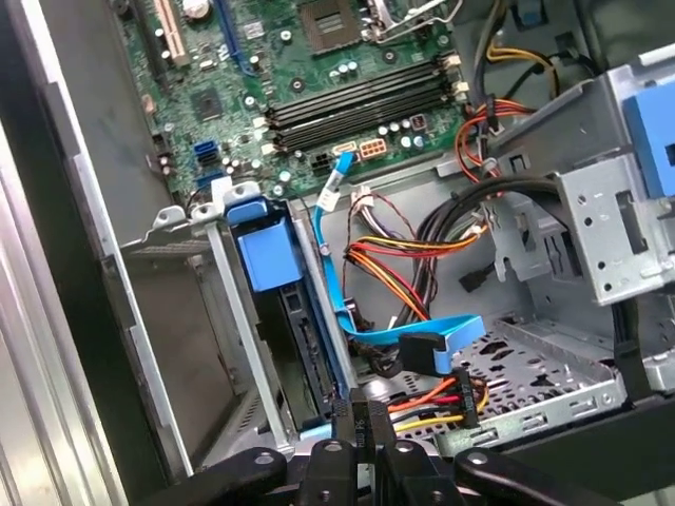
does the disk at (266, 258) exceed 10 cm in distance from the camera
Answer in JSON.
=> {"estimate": true}
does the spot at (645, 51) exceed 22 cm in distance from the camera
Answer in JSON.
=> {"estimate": true}
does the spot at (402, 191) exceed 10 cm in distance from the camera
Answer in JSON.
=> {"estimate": true}
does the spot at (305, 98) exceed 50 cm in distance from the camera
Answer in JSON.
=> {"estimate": false}
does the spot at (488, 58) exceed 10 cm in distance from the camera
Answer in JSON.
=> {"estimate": true}
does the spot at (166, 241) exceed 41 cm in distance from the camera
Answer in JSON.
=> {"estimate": false}
